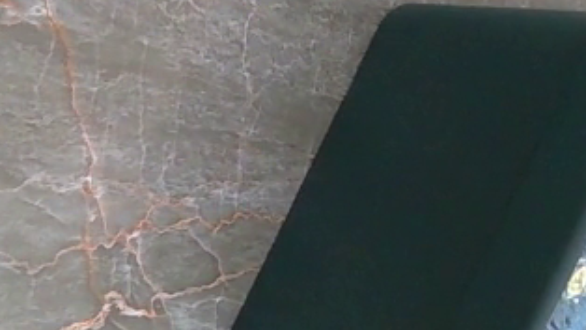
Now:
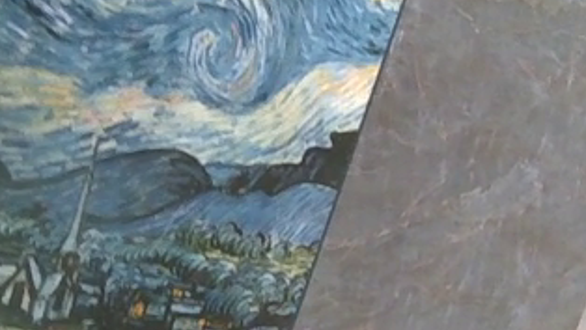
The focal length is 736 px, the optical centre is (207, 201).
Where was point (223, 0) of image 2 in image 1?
out of view
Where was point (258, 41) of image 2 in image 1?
out of view
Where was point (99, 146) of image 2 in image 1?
out of view
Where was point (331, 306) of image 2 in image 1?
out of view
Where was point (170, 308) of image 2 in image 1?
out of view
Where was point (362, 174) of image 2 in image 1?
out of view
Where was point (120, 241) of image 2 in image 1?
out of view
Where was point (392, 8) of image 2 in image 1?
out of view
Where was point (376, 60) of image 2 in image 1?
out of view
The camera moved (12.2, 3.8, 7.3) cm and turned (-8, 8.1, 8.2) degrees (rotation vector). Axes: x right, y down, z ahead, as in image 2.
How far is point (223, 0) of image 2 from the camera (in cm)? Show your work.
Match in image 1: out of view, so can't triangulate
Depth ≈ 14.0 cm
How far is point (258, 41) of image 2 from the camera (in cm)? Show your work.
Match in image 1: out of view, so can't triangulate
Depth ≈ 14.9 cm
